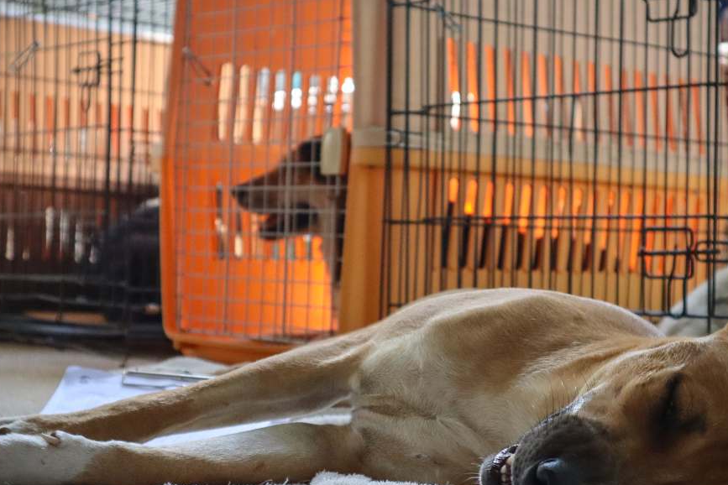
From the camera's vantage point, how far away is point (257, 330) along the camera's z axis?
3821 millimetres

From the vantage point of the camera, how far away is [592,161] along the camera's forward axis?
371 cm

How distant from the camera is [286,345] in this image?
3.55 m

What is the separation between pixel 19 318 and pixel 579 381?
3532 mm

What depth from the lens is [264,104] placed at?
388 cm

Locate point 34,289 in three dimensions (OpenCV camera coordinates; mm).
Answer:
(-1525, 219, 5173)

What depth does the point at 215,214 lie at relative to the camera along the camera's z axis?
12.8ft

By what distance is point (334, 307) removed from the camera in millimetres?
3578

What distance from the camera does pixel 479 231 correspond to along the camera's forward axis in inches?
140

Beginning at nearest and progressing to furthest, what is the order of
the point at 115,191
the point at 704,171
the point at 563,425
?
1. the point at 563,425
2. the point at 704,171
3. the point at 115,191

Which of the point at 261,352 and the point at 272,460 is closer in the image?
the point at 272,460

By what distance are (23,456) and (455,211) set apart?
6.63ft

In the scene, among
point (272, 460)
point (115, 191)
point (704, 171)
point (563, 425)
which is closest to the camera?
point (563, 425)

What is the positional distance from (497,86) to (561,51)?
38 cm

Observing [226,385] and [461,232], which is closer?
[226,385]

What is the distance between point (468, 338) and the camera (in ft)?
6.29

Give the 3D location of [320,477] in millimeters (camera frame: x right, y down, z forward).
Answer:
(-72, 388, 1842)

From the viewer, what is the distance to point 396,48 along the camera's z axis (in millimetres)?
3369

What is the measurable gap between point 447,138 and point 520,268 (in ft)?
1.65

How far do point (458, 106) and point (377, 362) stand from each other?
68.1 inches

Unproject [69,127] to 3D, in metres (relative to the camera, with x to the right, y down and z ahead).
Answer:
(-1.22, -0.48, 4.65)

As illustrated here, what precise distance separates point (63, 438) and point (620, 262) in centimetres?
248

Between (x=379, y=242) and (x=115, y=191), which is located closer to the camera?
(x=379, y=242)
